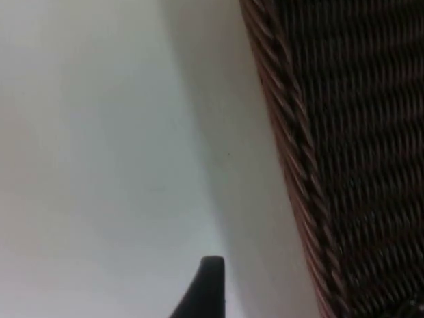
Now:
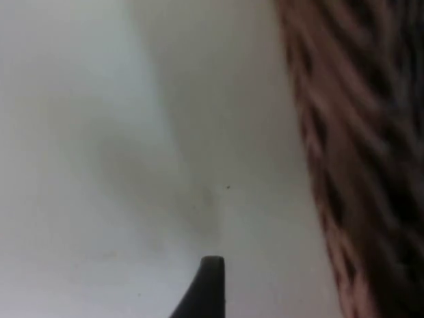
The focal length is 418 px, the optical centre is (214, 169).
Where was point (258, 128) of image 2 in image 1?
[247, 125]
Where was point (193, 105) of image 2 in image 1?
[212, 111]
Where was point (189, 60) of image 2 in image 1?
[210, 88]
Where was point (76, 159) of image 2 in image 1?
[152, 137]
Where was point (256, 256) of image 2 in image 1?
[248, 197]
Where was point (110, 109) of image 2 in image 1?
[169, 112]
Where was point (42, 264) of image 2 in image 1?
[132, 191]
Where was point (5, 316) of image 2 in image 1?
[112, 218]
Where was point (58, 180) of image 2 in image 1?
[142, 147]
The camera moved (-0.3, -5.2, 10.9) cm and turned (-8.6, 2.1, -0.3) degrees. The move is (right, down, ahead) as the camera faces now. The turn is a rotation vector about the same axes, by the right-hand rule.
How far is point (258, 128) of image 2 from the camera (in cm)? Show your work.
Match in image 1: (247, 125)
Lens distortion: small
Corrected for the turn = (247, 125) rotated by (8.6, -2.1, 0.3) degrees = (233, 60)
Parallax in y = 60 − 128 = -68 px
Pixels from centre = 60 − 169 = -109 px
Depth = (focal length × move down − pixels from centre × move ahead) ÷ parallax = (418 × (-5.2) − (-109) × 10.9) ÷ (-68) = (-2173.6 − (-1188.1)) ÷ (-68) = -985.5 ÷ (-68) = 14.5 cm
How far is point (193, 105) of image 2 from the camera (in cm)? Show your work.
Match in image 1: (212, 111)
Lens distortion: small
Corrected for the turn = (212, 111) rotated by (8.6, -2.1, 0.3) degrees = (197, 45)
Parallax in y = 45 − 105 = -60 px
Pixels from centre = 45 − 169 = -124 px
Depth = (focal length × move down − pixels from centre × move ahead) ÷ parallax = (418 × (-5.2) − (-124) × 10.9) ÷ (-60) = (-2173.6 − (-1351.6)) ÷ (-60) = -822 ÷ (-60) = 13.7 cm
